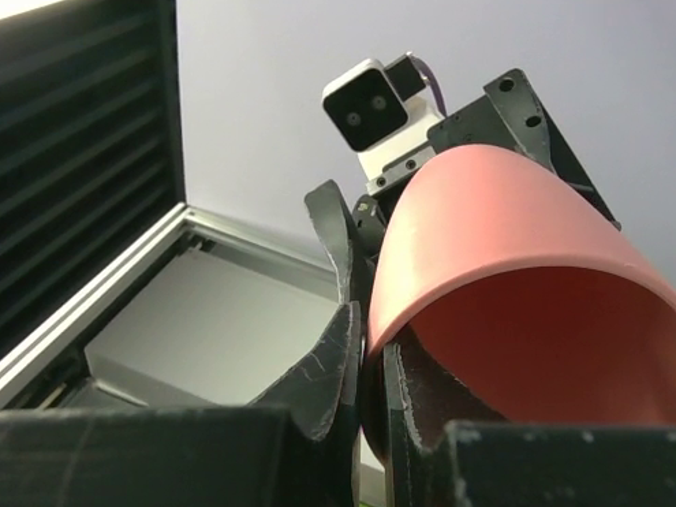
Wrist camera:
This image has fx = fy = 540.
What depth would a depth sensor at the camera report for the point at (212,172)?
87.7cm
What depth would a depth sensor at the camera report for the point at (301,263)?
88.8cm
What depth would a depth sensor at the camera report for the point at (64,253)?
251.5cm
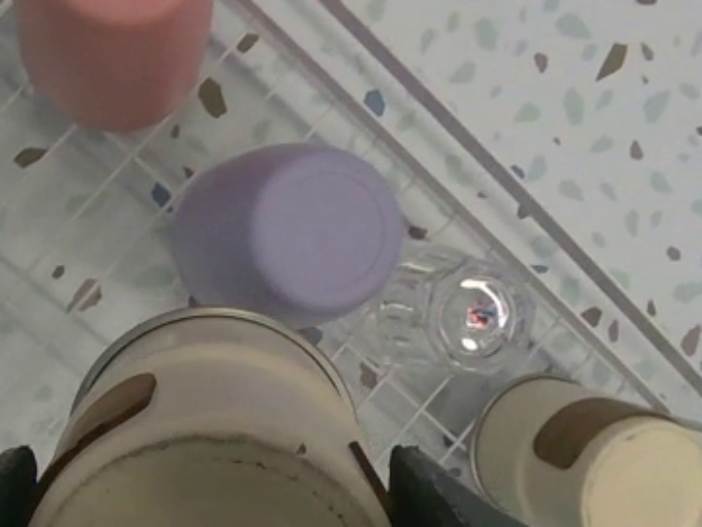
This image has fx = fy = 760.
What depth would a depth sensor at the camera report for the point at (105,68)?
24.9cm
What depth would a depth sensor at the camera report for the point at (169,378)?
13.2cm
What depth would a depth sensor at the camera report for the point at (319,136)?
40.2cm
